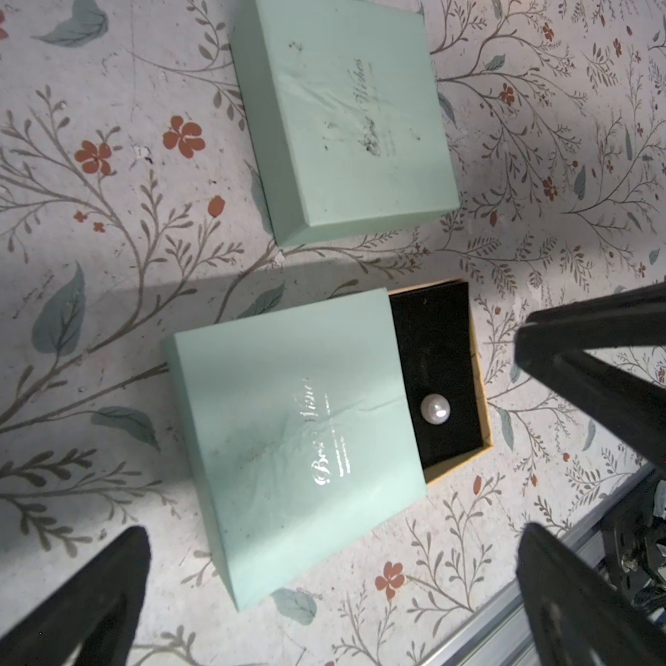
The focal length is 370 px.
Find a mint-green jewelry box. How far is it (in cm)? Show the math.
Position in the image: (288, 387)
Edge pixels: (273, 311), (327, 556)
Size in pixels = √((327 - 273)² + (556 - 311)²) = 251 px
Physical size ≈ 9.2 cm
Depth = focal length × physical size / size in pixels = 370 × 9.2 / 251 = 13.6 cm
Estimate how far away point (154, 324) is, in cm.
15.2
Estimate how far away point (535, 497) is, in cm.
27.1
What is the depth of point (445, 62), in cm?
24.7
